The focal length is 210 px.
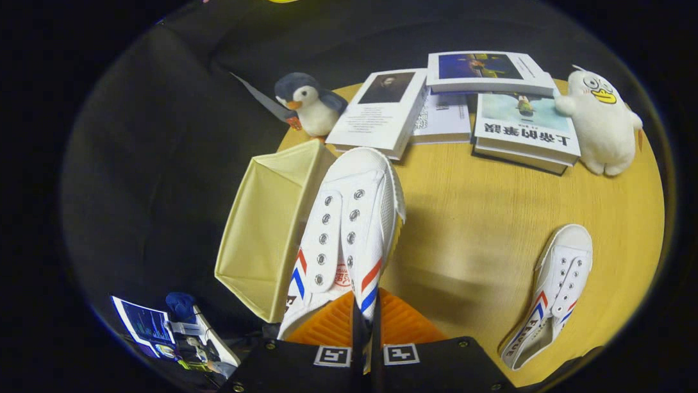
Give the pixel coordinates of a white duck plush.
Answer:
(601, 121)

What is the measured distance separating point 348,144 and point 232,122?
0.769 meters

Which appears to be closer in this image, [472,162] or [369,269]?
[369,269]

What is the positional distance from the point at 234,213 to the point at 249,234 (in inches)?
2.14

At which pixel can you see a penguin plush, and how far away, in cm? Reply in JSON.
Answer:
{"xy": [309, 103], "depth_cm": 41.5}

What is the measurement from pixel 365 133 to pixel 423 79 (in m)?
0.198

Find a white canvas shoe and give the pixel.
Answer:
[348, 224]

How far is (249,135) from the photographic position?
0.925 metres

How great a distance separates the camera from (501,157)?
26.9cm

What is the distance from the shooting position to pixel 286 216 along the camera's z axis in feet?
1.482

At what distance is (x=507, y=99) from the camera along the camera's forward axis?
0.241m

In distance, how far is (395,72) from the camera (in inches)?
17.16

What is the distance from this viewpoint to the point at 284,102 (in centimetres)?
40.4

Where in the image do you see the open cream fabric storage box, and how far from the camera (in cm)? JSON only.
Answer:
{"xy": [265, 224], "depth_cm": 40.7}

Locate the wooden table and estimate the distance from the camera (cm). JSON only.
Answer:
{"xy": [476, 224], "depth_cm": 27.3}

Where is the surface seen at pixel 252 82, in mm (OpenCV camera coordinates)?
(-474, -624, 785)

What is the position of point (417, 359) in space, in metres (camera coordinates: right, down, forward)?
(0.023, 0.067, 0.050)

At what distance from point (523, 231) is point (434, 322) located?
0.207 metres

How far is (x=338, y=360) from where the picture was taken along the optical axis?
53mm

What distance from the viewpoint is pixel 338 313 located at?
0.098 m

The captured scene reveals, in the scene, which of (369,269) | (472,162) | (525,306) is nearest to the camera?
(369,269)
